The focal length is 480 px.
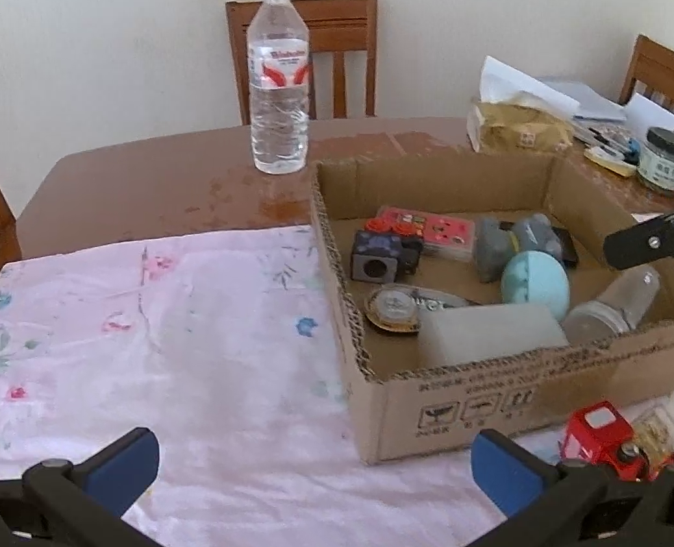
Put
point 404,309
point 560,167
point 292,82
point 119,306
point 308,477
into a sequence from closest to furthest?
point 308,477 → point 404,309 → point 119,306 → point 560,167 → point 292,82

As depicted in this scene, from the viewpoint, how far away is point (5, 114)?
1102mm

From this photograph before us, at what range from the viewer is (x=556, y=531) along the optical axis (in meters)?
0.066

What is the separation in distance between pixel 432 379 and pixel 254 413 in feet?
0.399

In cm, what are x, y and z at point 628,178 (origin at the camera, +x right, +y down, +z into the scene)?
(40.9, -14.1, 58.4)

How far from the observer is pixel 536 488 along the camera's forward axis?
9.4cm

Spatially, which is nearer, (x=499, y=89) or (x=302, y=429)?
(x=302, y=429)

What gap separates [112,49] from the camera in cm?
108.9

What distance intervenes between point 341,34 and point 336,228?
92.9cm

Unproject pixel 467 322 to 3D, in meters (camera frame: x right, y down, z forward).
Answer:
(0.075, 0.027, 0.273)

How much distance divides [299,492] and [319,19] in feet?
3.849

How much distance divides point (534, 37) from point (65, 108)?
139.1cm

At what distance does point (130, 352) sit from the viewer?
31.8cm

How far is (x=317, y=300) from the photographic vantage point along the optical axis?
1.209ft

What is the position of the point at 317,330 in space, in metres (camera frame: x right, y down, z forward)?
(-0.014, 0.041, 0.344)

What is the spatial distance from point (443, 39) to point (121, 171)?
1050 millimetres

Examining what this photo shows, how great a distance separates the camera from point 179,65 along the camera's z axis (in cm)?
116.4

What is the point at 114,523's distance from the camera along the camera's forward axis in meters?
0.066

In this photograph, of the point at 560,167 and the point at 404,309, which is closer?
the point at 404,309

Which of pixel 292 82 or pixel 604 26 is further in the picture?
pixel 604 26

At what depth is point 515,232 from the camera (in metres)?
0.355

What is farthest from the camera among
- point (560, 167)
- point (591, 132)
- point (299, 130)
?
point (591, 132)

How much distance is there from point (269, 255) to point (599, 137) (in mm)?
575
